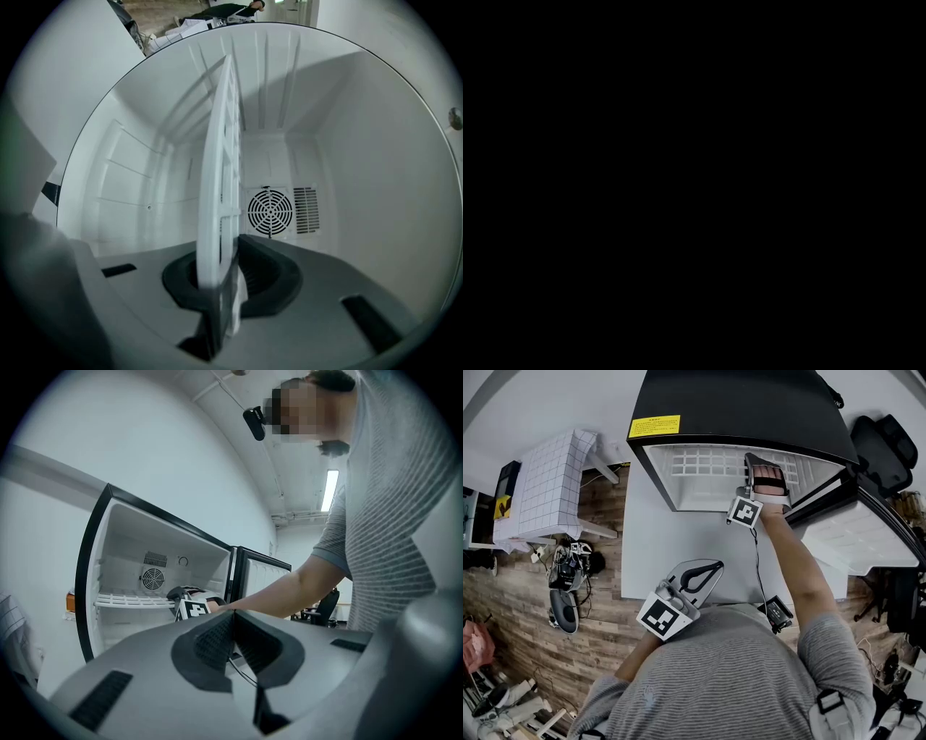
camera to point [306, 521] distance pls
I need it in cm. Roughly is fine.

296 cm, roughly.

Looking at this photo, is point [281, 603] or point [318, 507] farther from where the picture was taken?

Point [318, 507], I'd say.

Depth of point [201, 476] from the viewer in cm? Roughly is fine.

93 cm.

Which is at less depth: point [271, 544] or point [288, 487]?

Point [288, 487].

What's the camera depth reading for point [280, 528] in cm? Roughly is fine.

Its depth is about 347 cm.

